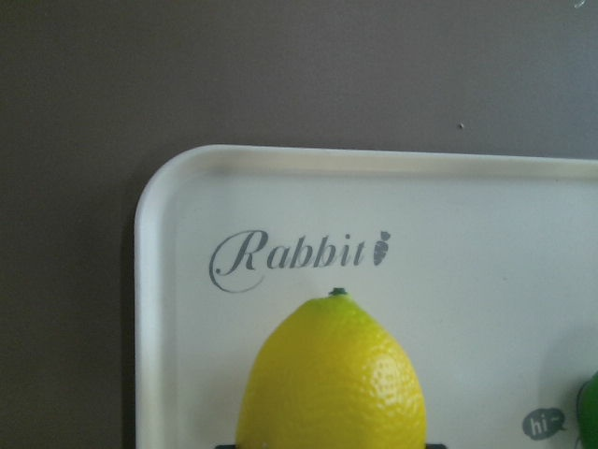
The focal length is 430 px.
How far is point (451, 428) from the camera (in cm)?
21.7
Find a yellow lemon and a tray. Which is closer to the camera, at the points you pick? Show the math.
Yellow lemon: at (332, 375), depth ~ 12.2 cm
Tray: at (188, 243), depth ~ 18.9 cm
Depths: 12.2 < 18.9
Closer to the camera: yellow lemon
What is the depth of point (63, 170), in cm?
17.9
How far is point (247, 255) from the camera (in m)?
0.196
